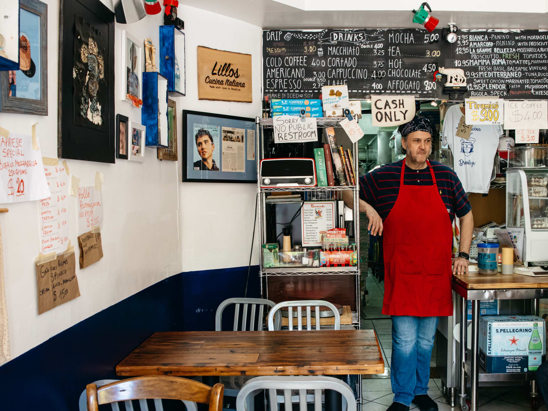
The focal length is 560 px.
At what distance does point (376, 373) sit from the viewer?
2.37 metres

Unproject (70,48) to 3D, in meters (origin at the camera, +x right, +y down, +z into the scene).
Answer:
(-0.81, -0.62, 2.28)

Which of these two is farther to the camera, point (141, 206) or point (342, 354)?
point (141, 206)

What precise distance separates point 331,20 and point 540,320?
8.63 ft

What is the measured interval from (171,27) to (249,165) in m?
1.22

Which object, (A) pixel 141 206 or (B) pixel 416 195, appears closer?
(A) pixel 141 206

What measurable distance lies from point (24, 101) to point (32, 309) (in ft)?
2.30

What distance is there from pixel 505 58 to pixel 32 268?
12.5 ft

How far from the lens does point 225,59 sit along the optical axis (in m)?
4.19

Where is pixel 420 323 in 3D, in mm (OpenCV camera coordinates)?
(1024, 822, 3806)

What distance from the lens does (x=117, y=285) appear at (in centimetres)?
274

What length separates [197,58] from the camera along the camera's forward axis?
4.05 m

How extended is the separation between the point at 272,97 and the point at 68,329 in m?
2.69

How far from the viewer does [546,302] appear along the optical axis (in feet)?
13.6

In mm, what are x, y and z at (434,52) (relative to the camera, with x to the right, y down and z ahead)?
(1265, -1202, 4342)

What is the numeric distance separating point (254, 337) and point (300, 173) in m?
1.43

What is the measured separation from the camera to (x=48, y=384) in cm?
202

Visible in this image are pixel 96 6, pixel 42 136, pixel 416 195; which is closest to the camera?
pixel 42 136

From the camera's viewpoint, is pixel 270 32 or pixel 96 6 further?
pixel 270 32

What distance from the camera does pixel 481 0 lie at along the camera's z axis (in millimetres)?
4015

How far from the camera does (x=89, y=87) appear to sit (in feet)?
8.07

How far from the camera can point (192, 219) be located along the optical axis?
407cm

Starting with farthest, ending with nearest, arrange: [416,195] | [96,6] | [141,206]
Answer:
[416,195]
[141,206]
[96,6]
